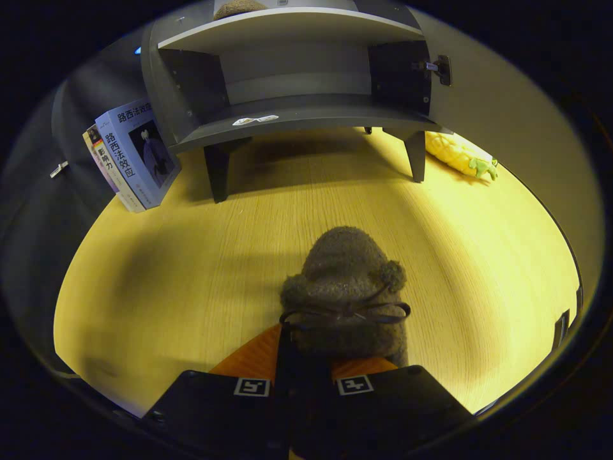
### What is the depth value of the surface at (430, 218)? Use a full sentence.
The camera is separated from the surface at (430, 218) by 24.8 cm.

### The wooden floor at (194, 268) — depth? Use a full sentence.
The z-distance from the camera to the wooden floor at (194, 268) is 21.4 cm.

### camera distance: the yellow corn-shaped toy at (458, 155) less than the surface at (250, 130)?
no

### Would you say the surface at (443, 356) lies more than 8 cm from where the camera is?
yes

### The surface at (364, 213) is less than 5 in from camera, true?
no

